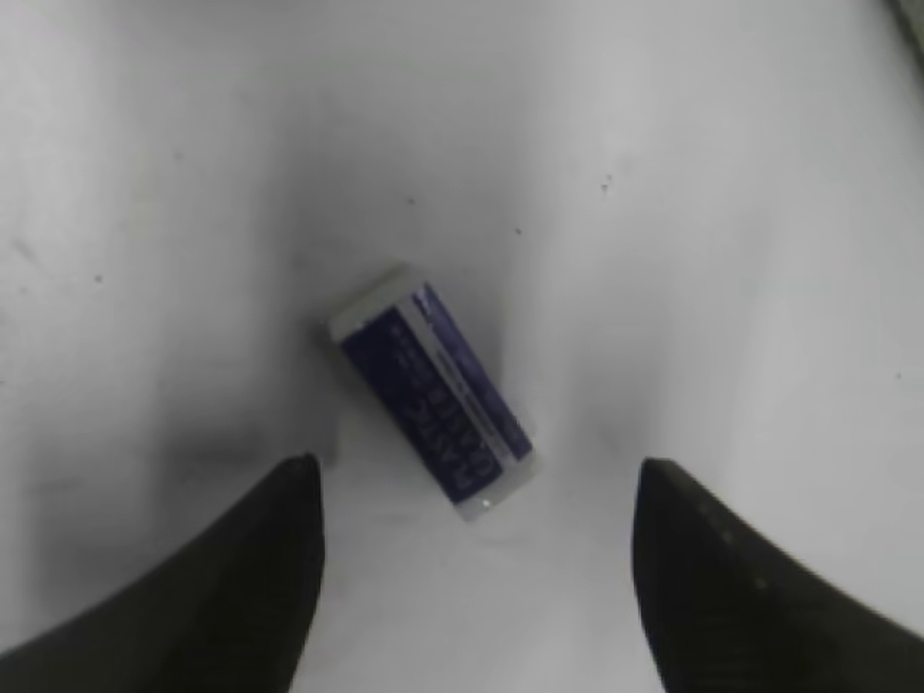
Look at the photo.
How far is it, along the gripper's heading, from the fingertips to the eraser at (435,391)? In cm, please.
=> 2.0
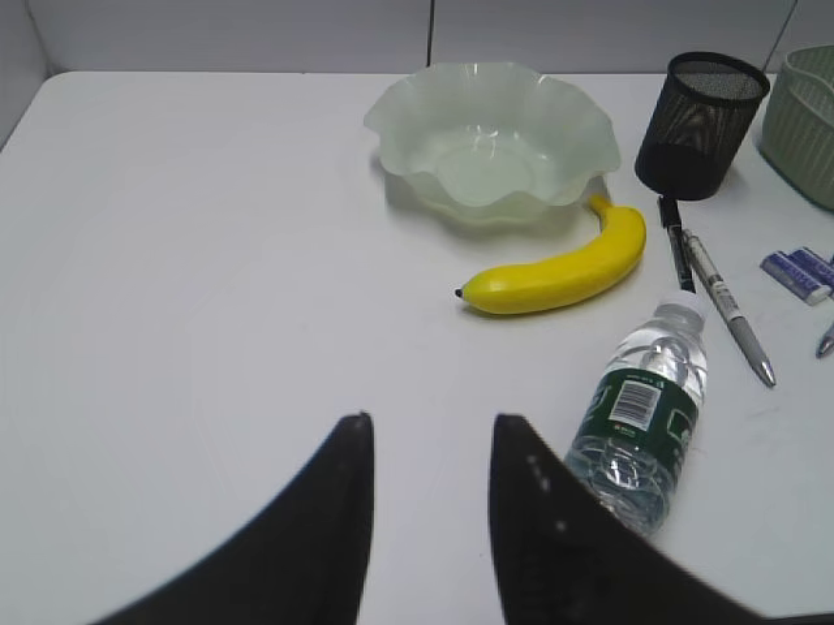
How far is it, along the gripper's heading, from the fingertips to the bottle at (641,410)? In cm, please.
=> 20.8
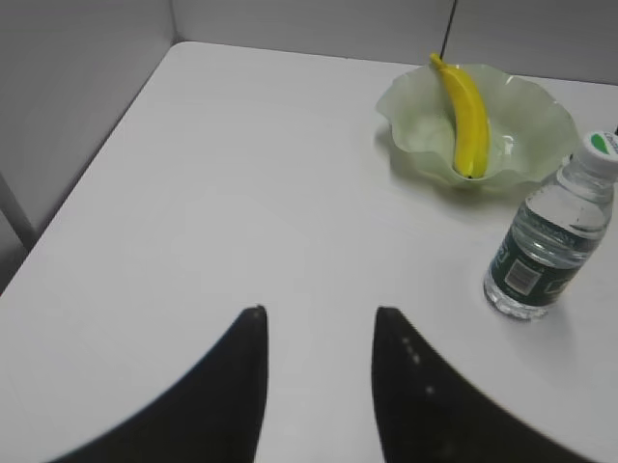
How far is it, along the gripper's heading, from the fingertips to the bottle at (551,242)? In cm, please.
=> 21.0
